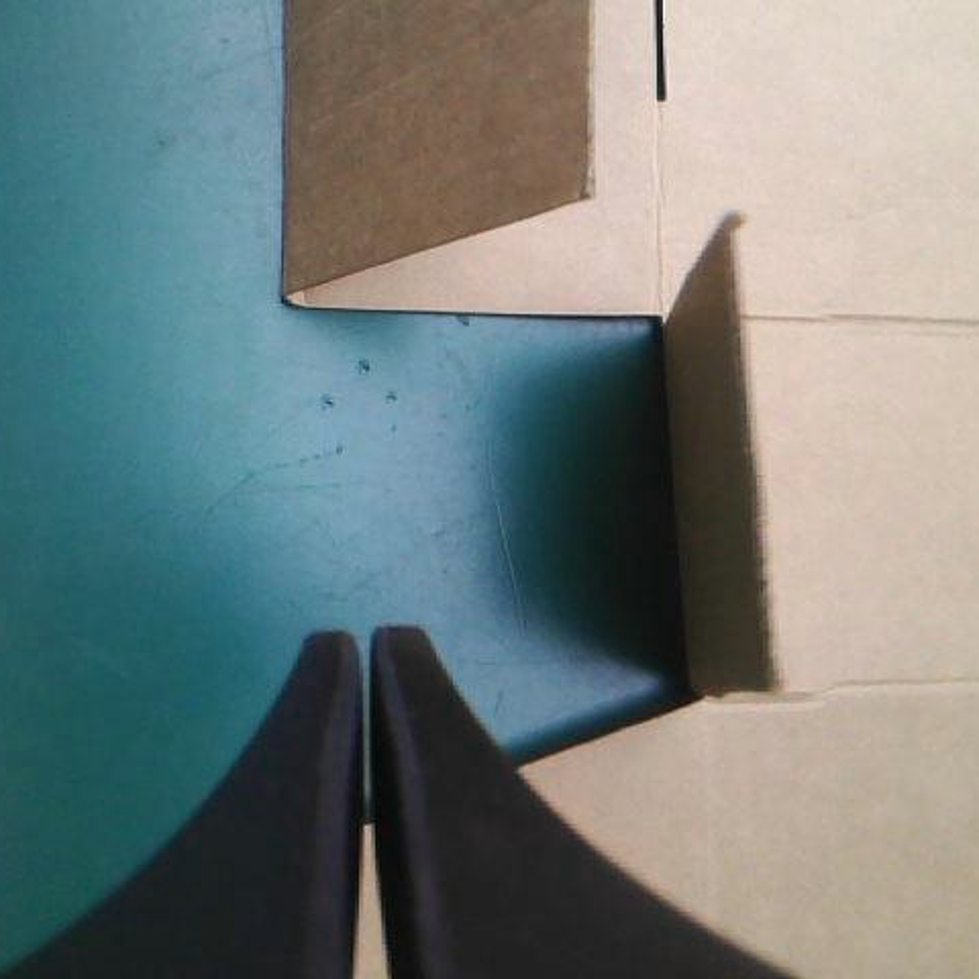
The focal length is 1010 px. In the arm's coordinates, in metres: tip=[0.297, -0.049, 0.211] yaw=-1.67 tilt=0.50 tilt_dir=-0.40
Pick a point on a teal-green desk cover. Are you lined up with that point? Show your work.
Teal-green desk cover: pixel (21, 406)
Where the gripper would land: (275, 627)
Offset right in the picture ≈ -0.062 m
Offset up in the picture ≈ 0.056 m
Picture right, in the arm's axes = (cos(yaw), sin(yaw)) = (cos(-1.67), sin(-1.67)) = (-0.099, -0.995)
Picture up, in the arm's axes = (-sin(yaw), cos(yaw)) = (0.995, -0.099)
Move = offset right × picture right + offset up × picture up = -0.062 × (-0.099, -0.995) + 0.056 × (0.995, -0.099) = (0.062, 0.056) m
Target = tip + move = (0.297, -0.049) + (0.062, 0.056) = (0.359, 0.007) m
Distance to move = √(0.062² + 0.056²) = 0.084 m
Lined up (within 0.02 m)? 0.084 ≥ 0.02, so no
